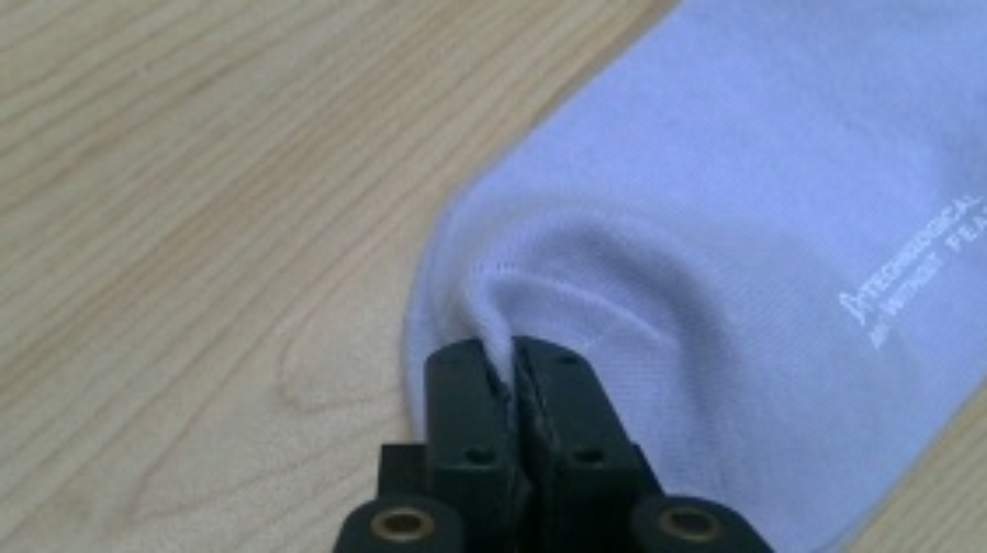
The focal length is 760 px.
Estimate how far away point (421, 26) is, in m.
0.147
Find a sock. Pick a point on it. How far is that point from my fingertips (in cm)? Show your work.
Where the fingertips would meet: at (485, 411), depth ≈ 11.4 cm
Sock: at (789, 222), depth ≈ 12.1 cm
Ahead = object depth − fingertip depth = 12.1 − 11.4 = 0.7 cm
Right of the fingertips ≈ 5.0 cm
Down from the fingertips ≈ -3.0 cm
Straight-line distance = √(ahead² + right² + down²) = √(0.7² + 5.0² + (-3.0)²) = 5.9 cm
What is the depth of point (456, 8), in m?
0.148
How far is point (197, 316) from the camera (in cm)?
12.5
